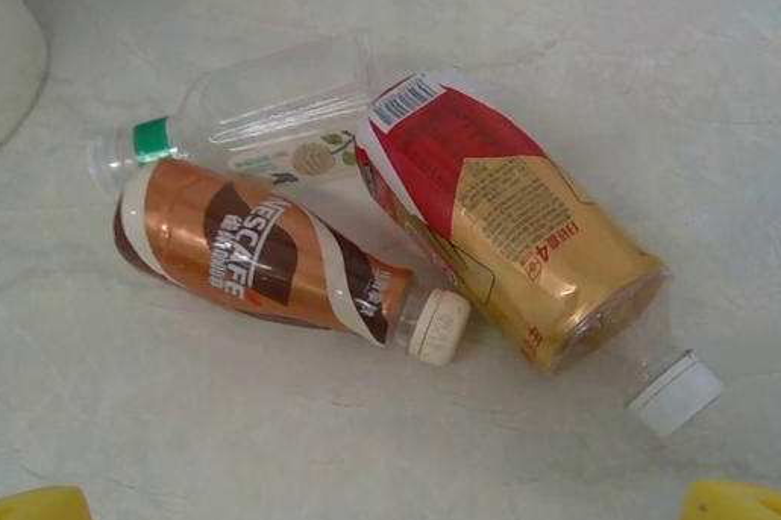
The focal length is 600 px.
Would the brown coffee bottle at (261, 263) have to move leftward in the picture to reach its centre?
no

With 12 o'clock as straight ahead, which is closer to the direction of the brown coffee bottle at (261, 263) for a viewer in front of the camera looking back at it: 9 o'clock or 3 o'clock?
3 o'clock

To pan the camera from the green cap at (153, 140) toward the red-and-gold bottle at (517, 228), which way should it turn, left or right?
right

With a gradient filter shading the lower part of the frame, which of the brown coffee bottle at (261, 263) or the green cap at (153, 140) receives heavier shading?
the brown coffee bottle

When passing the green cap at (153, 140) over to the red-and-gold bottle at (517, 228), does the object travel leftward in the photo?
no

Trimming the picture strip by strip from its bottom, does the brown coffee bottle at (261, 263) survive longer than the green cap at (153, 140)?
no

